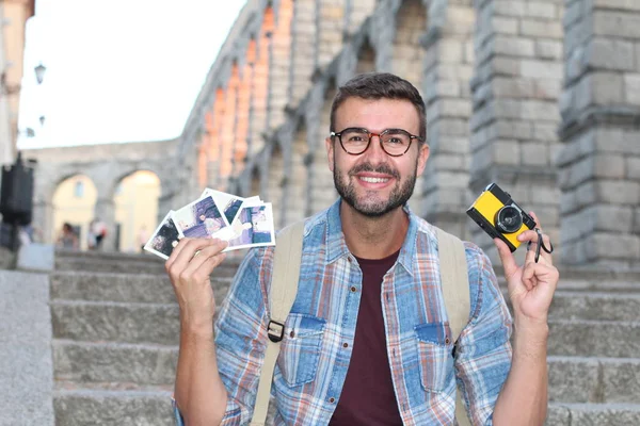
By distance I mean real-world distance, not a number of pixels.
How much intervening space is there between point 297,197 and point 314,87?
3.60 meters

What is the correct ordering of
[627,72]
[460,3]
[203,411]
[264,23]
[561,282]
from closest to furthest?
[203,411] → [561,282] → [627,72] → [460,3] → [264,23]

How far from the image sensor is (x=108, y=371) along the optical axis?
178 inches

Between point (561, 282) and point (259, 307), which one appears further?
point (561, 282)

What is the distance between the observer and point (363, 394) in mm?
2594

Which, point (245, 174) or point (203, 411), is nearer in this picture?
point (203, 411)

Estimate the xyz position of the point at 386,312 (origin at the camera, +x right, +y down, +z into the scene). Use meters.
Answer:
(0.19, 0.28, 2.61)

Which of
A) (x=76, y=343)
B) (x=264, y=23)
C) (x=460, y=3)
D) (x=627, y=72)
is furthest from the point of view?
(x=264, y=23)

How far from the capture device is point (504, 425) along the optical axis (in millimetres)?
2562

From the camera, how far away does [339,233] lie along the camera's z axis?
8.94 ft

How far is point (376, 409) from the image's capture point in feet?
8.48

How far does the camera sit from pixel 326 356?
256 centimetres

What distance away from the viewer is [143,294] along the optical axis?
596 cm

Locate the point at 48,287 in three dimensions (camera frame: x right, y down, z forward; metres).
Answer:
(-1.70, 0.47, 5.79)

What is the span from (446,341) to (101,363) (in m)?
2.41

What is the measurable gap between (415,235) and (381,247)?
11 cm

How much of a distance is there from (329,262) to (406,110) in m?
0.49

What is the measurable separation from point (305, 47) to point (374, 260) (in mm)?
27148

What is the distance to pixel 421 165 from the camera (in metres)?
2.80

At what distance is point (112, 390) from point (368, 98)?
2.32 meters

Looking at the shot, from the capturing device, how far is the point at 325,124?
24.6 metres

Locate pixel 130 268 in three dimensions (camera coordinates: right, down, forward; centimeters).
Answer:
(-175, 52, 854)
